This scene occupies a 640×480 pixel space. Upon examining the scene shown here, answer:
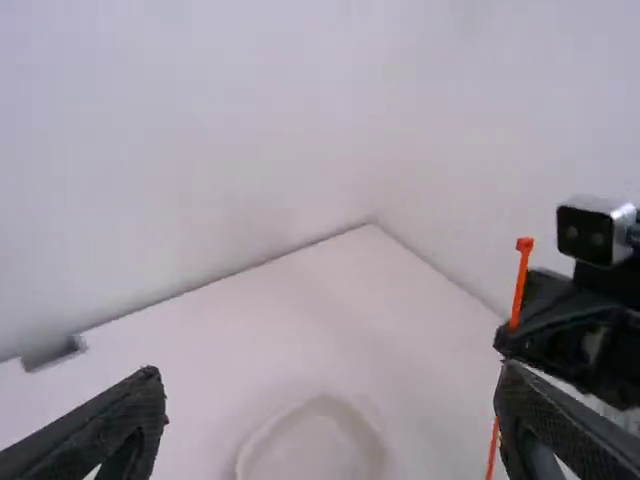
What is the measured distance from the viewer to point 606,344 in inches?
10.02

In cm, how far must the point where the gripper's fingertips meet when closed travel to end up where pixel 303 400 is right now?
44.6

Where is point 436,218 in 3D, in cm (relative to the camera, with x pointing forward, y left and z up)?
(100.3, -27.7, 6.5)

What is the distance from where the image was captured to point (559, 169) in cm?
81.3

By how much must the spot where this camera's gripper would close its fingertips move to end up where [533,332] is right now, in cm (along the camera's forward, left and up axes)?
(15.0, -12.9, -2.2)

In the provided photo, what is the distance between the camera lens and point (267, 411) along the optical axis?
0.52 meters

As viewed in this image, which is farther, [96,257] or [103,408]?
[96,257]

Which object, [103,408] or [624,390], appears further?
[624,390]

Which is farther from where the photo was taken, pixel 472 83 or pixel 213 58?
pixel 472 83

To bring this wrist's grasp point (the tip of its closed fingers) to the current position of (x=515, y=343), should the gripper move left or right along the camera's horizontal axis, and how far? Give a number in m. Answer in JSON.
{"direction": "right", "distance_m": 0.117}

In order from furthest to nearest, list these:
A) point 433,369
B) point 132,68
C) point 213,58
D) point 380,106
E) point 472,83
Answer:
point 472,83, point 380,106, point 433,369, point 213,58, point 132,68

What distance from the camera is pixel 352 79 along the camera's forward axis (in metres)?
0.68

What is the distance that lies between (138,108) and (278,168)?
10.68 inches

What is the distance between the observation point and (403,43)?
0.73 metres

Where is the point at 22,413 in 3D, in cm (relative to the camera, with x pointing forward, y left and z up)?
(41.2, 32.6, -18.1)

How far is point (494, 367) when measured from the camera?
0.78 metres

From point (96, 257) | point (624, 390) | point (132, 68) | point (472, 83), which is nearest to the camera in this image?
point (624, 390)

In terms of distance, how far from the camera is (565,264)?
84.7 centimetres

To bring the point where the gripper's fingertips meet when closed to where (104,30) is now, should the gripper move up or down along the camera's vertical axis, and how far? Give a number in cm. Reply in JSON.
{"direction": "up", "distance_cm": 23.1}

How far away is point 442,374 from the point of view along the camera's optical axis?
70.7 centimetres

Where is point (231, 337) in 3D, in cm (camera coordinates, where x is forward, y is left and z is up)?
(59.6, 14.8, -14.3)

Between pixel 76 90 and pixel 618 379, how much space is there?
1.641 feet

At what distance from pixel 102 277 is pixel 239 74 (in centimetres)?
31.9

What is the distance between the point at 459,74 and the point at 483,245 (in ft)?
1.32

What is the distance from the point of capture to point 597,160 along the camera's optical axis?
30.29 inches

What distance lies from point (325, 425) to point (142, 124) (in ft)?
1.45

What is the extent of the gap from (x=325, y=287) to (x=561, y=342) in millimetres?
547
